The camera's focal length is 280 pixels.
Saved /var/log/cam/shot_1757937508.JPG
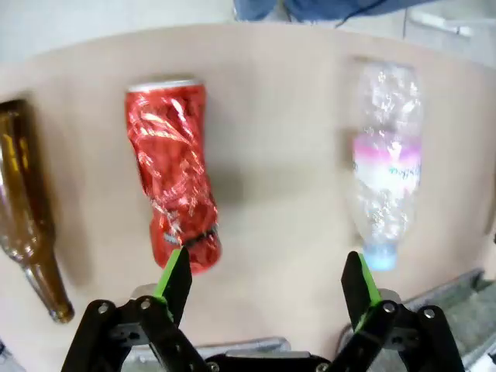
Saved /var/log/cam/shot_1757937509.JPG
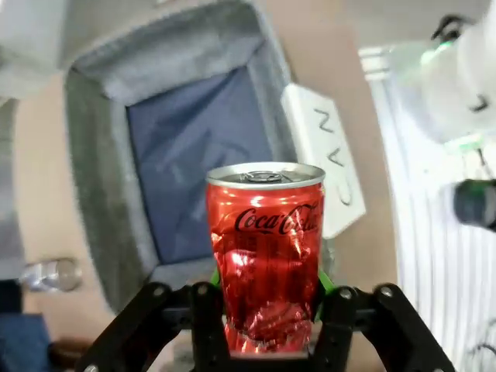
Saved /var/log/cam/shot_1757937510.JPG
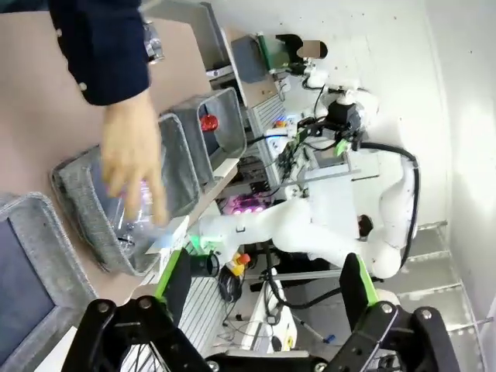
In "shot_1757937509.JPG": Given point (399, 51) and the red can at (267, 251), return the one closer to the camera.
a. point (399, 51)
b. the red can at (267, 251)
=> b
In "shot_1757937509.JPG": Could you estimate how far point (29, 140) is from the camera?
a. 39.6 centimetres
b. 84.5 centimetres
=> a
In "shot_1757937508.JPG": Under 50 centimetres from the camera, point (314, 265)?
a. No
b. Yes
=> b
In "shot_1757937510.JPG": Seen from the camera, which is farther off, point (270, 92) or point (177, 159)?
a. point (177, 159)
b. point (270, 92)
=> b
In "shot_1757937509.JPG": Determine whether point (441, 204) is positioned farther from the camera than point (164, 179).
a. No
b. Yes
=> b
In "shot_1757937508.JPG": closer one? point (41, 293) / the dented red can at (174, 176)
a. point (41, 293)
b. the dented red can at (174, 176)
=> b
